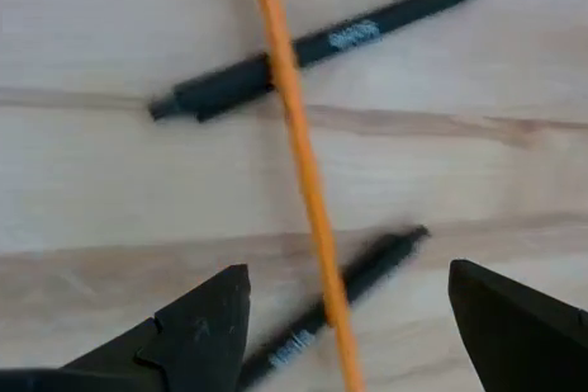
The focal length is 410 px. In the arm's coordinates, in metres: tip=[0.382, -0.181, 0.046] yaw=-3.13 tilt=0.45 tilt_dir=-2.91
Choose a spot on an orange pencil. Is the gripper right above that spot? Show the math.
Orange pencil: pixel (304, 180)
Spot straight below the gripper: (283, 226)
Offset right in the picture ≈ 0.003 m
Offset up in the picture ≈ 0.019 m
Picture right, in the arm's axes = (cos(yaw), sin(yaw)) = (cos(-3.13), sin(-3.13)) = (-1.000, -0.012)
Picture up, in the arm's axes = (-sin(yaw), cos(yaw)) = (0.012, -1.000)
Move = offset right · picture right + offset up · picture up = 0.003 · (-1.000, -0.012) + 0.019 · (0.012, -1.000) = (-0.003, -0.019) m
New position = tip + move = (0.382, -0.181) + (-0.003, -0.019) = (0.379, -0.200) m
Length of the move = √((-0.003)² + (-0.019)²) = 0.019 m
Lined up (within 0.02 m)? 0.019 < 0.02, so yes
